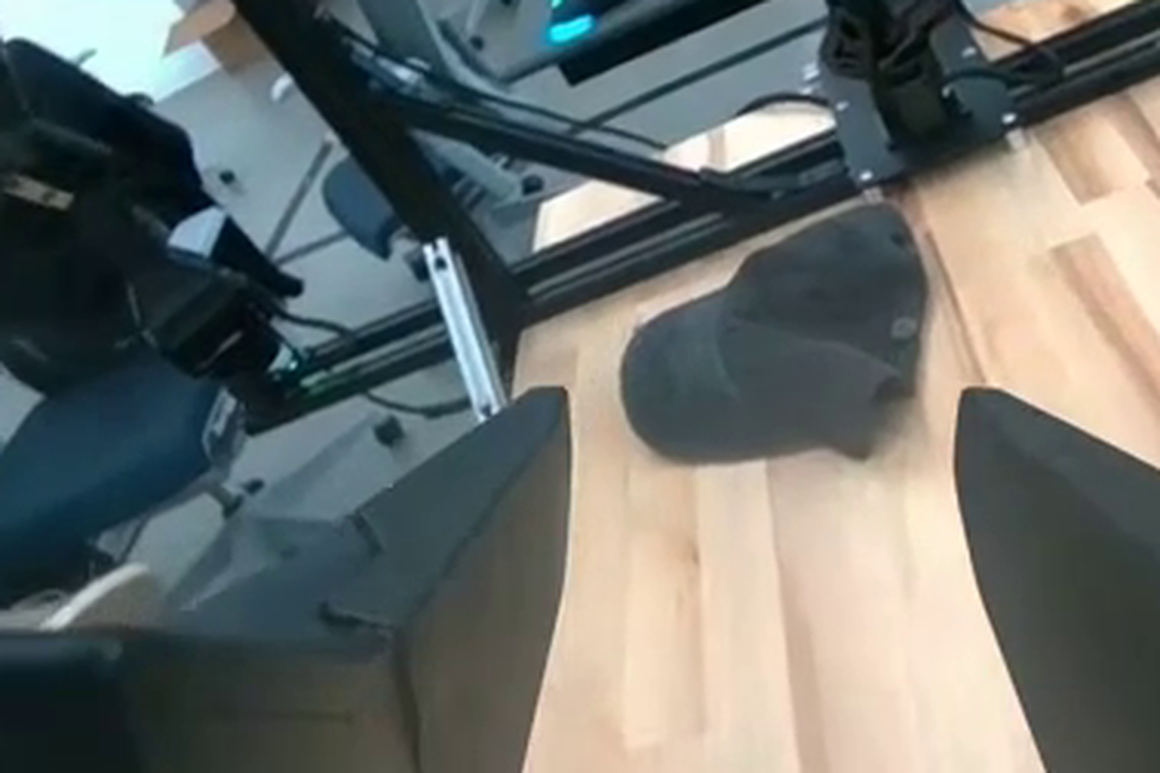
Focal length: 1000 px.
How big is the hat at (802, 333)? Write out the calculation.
True size ~ 19.3 cm
Edges: (634, 341), (919, 328)
Apparent size = sqrt((919 - 634)**2 + (341 - 328)**2) = 285 px
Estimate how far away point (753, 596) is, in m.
0.533
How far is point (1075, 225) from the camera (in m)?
0.628
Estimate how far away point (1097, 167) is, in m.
0.657
